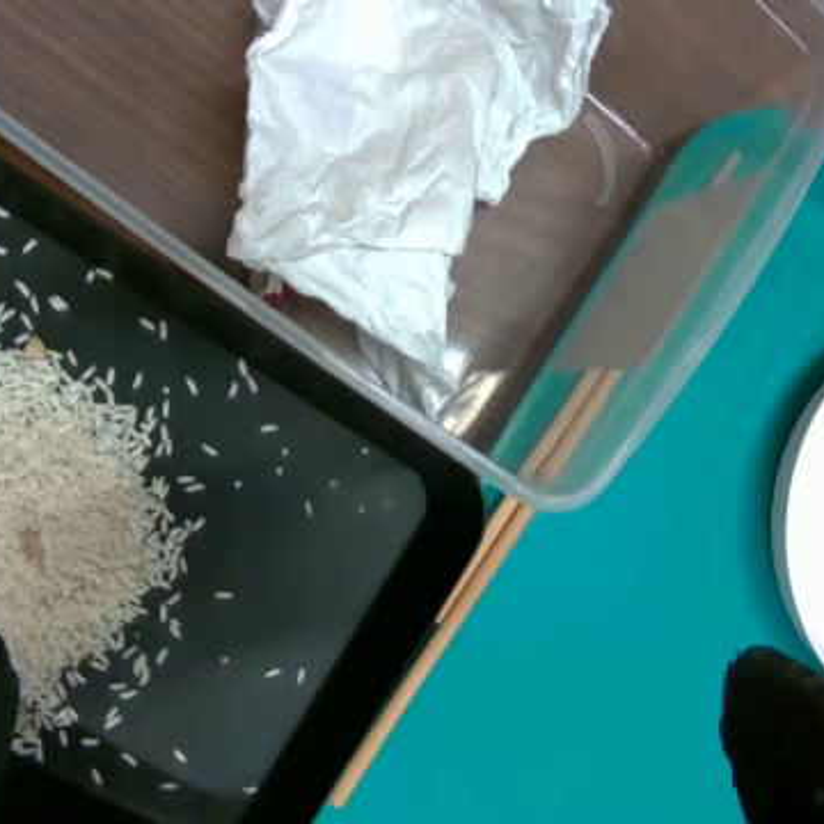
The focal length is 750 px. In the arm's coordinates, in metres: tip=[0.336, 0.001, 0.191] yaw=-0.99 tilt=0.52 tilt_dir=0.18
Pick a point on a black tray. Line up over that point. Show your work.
Black tray: at (337, 575)
Spot straight below the gripper: (263, 508)
Error right in the image: about 0.029 m
Error up in the image: about -0.026 m
Image right, in the arm's axes = (cos(yaw), sin(yaw)) = (cos(-0.99), sin(-0.99)) = (0.549, -0.836)
Image up, in the arm's axes = (-sin(yaw), cos(yaw)) = (0.836, 0.549)
Move = error right * image right + error up * image up = 0.029 * (0.549, -0.836) + (-0.026) * (0.836, 0.549) = (-0.006, -0.039) m
Target = tip + move = (0.336, 0.001) + (-0.006, -0.039) = (0.330, -0.038) m
Distance to move = sqrt((-0.006)^2 + (-0.039)^2) = 0.039 m
Lined up already (within 0.02 m)? 0.039 >= 0.02, so no
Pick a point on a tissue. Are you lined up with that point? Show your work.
Tissue: at (408, 90)
Spot straight below the gripper: (263, 508)
Error right in the image: about 0.043 m
Error up in the image: about 0.145 m
Image right, in the arm's axes = (cos(yaw), sin(yaw)) = (cos(-0.99), sin(-0.99)) = (0.549, -0.836)
Image up, in the arm's axes = (-sin(yaw), cos(yaw)) = (0.836, 0.549)
Move = error right * image right + error up * image up = 0.043 * (0.549, -0.836) + 0.145 * (0.836, 0.549) = (0.145, 0.044) m
Target = tip + move = (0.336, 0.001) + (0.145, 0.044) = (0.481, 0.045) m
Distance to move = sqrt(0.145^2 + 0.044^2) = 0.152 m
Lined up (within 0.02 m)? 0.152 >= 0.02, so no
